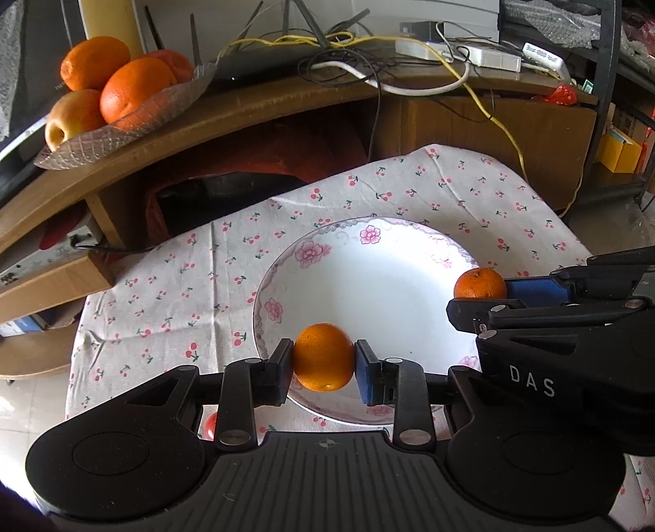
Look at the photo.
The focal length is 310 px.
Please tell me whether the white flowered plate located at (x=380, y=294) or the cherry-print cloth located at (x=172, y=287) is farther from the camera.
Probably the cherry-print cloth.
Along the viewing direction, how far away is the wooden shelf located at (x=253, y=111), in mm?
It's about 270 mm away.
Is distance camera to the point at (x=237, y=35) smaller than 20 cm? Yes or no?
No
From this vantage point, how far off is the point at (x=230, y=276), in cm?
Its depth is about 29.8 cm.
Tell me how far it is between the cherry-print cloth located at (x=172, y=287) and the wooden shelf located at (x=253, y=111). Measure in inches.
I'd say 8.0 in.
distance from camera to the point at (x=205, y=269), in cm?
It's roughly 30.9 cm from the lens.
